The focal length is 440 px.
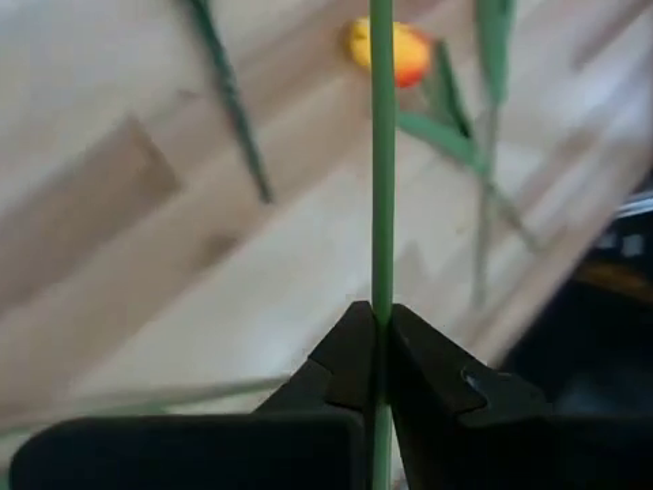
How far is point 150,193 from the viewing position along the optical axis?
200 mm

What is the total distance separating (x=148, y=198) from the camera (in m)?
0.201

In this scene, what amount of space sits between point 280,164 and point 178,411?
0.484ft

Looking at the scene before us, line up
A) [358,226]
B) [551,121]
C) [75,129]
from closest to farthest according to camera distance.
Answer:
1. [75,129]
2. [358,226]
3. [551,121]

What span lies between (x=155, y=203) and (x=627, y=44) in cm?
49.1

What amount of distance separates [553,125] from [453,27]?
6.82 inches

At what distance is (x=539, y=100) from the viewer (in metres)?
0.372

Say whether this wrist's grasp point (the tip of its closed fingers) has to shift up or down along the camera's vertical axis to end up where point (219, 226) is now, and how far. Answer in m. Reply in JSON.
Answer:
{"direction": "up", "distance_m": 0.029}

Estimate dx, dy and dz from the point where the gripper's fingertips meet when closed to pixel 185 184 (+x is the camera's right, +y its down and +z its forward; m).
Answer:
(-0.079, -0.049, 0.100)

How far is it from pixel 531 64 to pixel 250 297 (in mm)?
288

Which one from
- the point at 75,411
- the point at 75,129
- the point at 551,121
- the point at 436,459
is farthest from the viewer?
the point at 551,121

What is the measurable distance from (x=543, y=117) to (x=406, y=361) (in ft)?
1.239

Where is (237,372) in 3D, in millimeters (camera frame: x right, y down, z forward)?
(-53, 75, 261)

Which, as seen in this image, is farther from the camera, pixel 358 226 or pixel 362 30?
pixel 358 226

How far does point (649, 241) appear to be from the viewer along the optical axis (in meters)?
0.692

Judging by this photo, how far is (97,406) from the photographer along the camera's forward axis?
0.705ft

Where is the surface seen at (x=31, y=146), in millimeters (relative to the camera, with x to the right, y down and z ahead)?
(-111, -37, 169)

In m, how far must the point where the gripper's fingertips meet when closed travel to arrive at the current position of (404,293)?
0.234

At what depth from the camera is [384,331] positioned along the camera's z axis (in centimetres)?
9.1

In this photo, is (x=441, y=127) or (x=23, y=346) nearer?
(x=23, y=346)

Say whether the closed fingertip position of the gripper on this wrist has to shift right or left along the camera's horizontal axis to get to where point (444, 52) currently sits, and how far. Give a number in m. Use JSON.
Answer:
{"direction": "right", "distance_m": 0.063}

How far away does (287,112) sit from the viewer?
0.756 feet

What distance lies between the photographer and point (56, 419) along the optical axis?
0.205 metres

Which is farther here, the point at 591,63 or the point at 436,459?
the point at 591,63

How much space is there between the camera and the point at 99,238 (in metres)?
0.193

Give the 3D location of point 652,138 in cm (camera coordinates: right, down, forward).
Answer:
(43.1, -14.1, 56.7)
